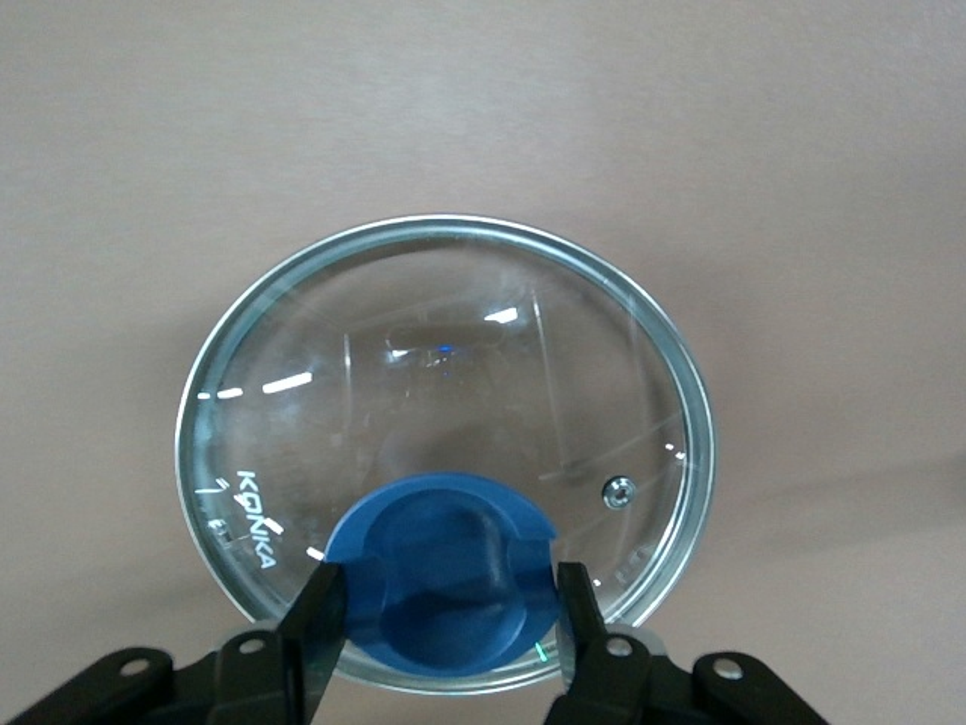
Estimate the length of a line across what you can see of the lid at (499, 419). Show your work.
Real span ≈ 16.9 cm
Opposite edges: (180, 414), (710, 423)
Span in the image = √((710 - 180)² + (423 - 414)²) = 530 px
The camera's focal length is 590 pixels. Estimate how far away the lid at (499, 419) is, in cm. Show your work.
Depth = focal length × real span / span in the image = 590 × 16.9 / 530 = 18.8 cm
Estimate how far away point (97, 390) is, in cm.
19.1
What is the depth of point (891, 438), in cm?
22.7
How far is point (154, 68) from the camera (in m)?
0.171
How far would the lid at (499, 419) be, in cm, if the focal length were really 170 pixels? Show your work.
Depth = focal length × real span / span in the image = 170 × 16.9 / 530 = 5.4 cm
